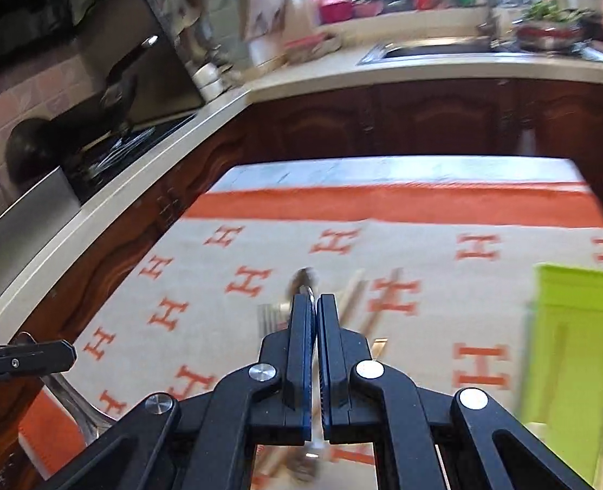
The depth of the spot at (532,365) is 213 mm.
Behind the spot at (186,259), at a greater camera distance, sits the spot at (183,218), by 102 mm.
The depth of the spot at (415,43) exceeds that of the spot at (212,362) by 692 mm.
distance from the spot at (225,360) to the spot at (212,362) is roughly 14 mm
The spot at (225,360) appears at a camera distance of 307 mm.
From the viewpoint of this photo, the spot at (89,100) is 542 mm away.
